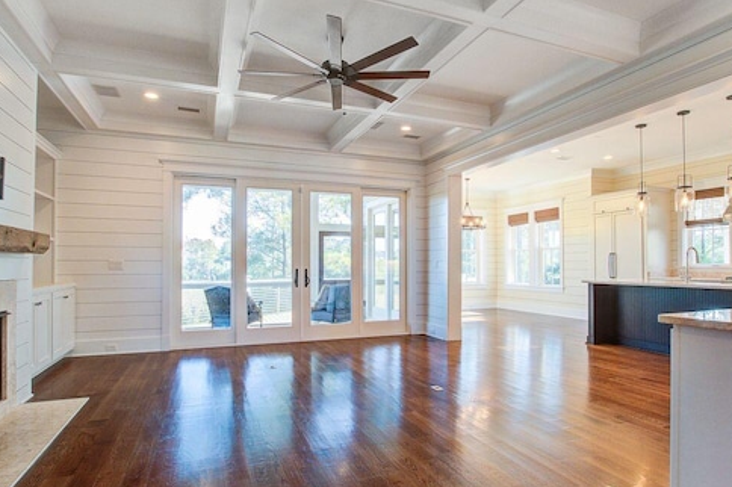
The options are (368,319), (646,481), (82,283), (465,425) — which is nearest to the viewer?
(646,481)

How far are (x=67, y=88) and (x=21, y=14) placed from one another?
49.5 inches

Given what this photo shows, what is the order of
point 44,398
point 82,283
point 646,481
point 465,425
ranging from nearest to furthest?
point 646,481
point 465,425
point 44,398
point 82,283

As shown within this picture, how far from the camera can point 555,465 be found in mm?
2478

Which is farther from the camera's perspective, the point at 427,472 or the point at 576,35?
the point at 576,35

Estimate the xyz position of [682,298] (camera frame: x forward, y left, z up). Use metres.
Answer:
(5.45, -3.99, -0.70)

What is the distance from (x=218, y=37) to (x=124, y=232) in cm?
321

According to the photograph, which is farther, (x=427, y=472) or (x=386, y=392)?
(x=386, y=392)

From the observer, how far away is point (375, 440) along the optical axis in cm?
287

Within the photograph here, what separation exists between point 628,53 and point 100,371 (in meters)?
5.89

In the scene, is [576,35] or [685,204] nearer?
[576,35]

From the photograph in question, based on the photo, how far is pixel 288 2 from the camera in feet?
11.1

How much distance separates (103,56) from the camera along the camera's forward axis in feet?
13.6

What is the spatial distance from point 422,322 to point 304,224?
2544 millimetres

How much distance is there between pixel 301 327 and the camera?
6.63m

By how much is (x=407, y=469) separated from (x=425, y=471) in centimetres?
10

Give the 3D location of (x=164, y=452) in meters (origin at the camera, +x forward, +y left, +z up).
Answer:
(2.73, 1.23, -1.29)

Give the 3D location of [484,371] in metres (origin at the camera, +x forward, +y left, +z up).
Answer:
(4.71, -1.28, -1.38)

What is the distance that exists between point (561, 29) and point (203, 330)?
17.8 ft

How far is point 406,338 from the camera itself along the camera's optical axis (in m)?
6.93

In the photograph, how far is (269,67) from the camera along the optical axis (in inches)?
174

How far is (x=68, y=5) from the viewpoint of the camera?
138 inches

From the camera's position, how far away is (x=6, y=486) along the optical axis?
232 centimetres
